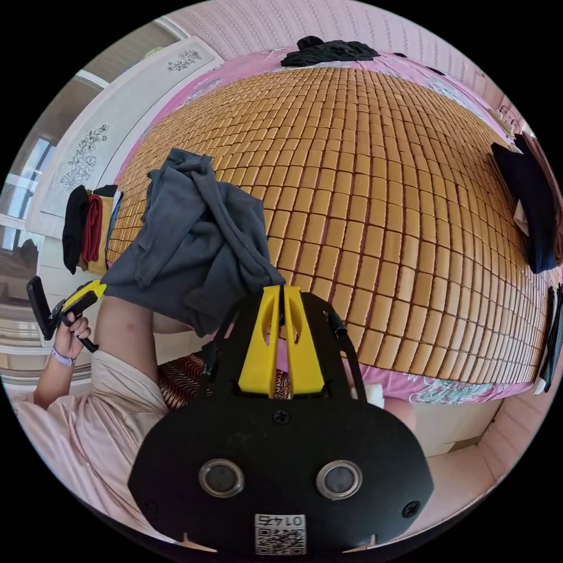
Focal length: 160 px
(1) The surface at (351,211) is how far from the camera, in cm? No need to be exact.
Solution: 18
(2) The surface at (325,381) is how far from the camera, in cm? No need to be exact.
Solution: 6
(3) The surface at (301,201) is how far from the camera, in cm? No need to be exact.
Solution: 20
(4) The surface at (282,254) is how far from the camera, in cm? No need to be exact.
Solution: 20
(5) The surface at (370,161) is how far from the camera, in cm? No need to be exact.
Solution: 18
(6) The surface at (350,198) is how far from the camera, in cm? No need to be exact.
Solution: 19
